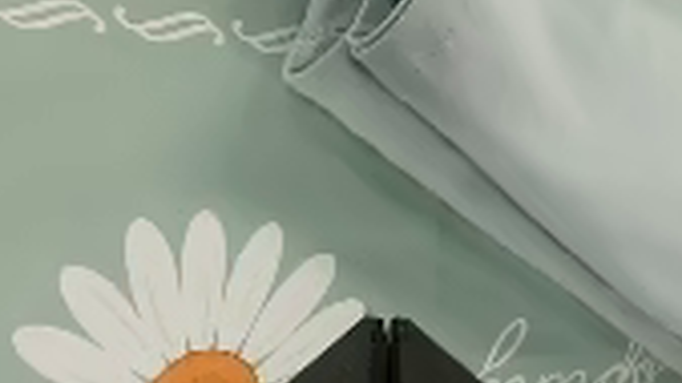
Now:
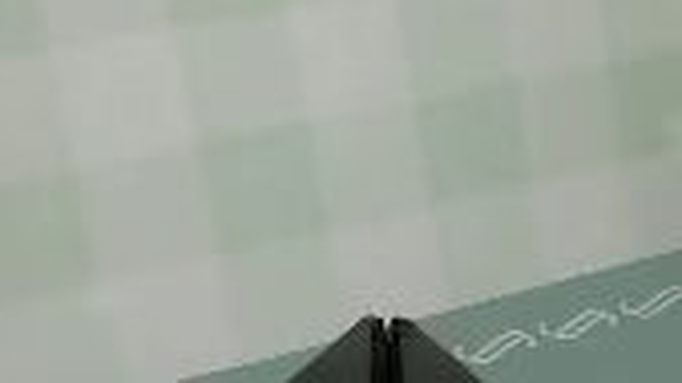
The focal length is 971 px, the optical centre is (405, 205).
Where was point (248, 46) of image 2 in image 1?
out of view
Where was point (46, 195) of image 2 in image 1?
out of view
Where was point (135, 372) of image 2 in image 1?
out of view
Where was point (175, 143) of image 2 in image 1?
out of view
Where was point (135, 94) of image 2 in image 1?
out of view
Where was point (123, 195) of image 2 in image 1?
out of view
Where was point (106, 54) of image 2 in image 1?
out of view
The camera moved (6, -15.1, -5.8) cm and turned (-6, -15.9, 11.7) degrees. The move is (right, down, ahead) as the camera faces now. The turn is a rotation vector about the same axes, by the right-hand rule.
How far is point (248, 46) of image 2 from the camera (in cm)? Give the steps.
In image 1: out of view, so can't triangulate
Depth by eye ≈ 32.5 cm
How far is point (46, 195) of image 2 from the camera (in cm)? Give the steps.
In image 1: out of view, so can't triangulate
Depth by eye ≈ 31.2 cm
